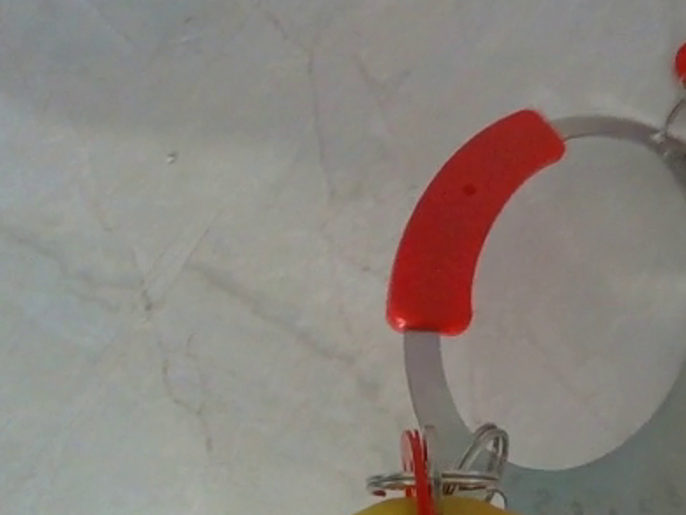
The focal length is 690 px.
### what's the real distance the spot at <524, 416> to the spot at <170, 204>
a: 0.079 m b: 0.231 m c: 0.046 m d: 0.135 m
d

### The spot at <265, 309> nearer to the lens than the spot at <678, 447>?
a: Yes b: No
b

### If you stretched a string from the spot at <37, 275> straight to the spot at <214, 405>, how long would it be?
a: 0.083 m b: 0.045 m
a

